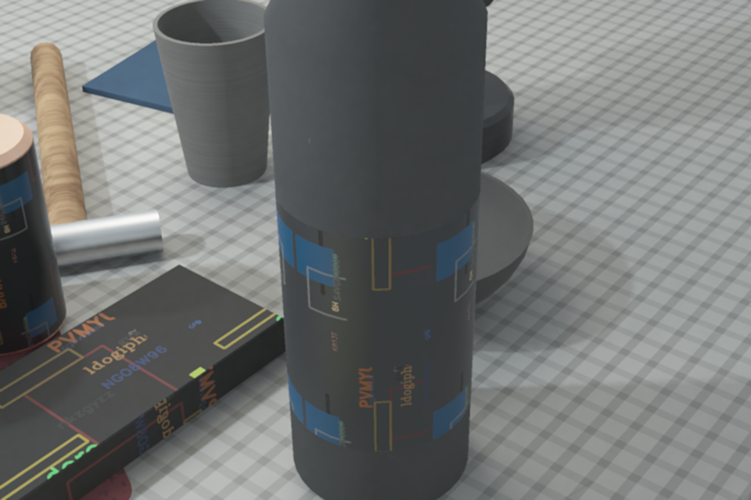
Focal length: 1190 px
[request] Please report the distance between the lens and the hammer seen at <67, 183>. [cm]
[reply] roughly 76.6 cm
[request] The surface at <746, 159> and the surface at <421, 389>: which one is nearer to the camera?
[reply] the surface at <421, 389>
[request] How far does the camera sit from the cup seen at <217, 87> (cm)?
[reply] roughly 75.9 cm
[request] I want to know how far the surface at <87, 179> is from the camera. [cm]
[reply] roughly 82.2 cm
[request] How far off is the surface at <341, 443> from whoever took this picture (cm)?
[reply] roughly 53.9 cm
